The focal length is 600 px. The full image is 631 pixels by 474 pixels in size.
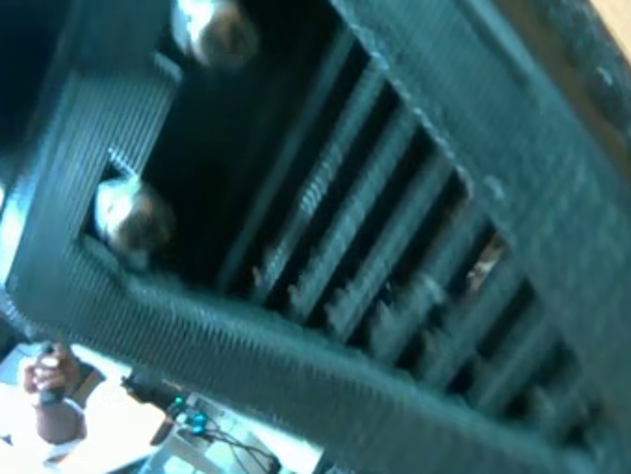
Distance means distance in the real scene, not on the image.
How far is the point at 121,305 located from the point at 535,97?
0.046m

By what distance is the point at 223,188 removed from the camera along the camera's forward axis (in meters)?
0.065

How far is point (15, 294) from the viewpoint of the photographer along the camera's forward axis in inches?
2.78

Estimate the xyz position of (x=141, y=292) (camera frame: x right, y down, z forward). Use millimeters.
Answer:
(-17, 5, 65)

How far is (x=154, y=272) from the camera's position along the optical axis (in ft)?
0.218

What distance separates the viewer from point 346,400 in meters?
0.056

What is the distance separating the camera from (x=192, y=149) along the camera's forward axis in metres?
0.064

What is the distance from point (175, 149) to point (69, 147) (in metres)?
0.011

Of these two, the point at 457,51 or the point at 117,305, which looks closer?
the point at 457,51

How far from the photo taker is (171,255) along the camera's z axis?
0.068 meters

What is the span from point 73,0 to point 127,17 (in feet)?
0.035

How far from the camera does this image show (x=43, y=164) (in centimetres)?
6.8

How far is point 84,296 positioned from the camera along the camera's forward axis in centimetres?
6.8

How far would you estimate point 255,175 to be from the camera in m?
0.064

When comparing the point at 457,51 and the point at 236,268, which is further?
the point at 236,268

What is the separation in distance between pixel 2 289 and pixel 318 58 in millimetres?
43

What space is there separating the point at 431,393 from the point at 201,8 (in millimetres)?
40

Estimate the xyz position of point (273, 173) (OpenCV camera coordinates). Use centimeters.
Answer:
(-0.4, -0.7, 6.3)

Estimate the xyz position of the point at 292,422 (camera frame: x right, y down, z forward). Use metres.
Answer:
(-0.002, 0.018, 0.059)
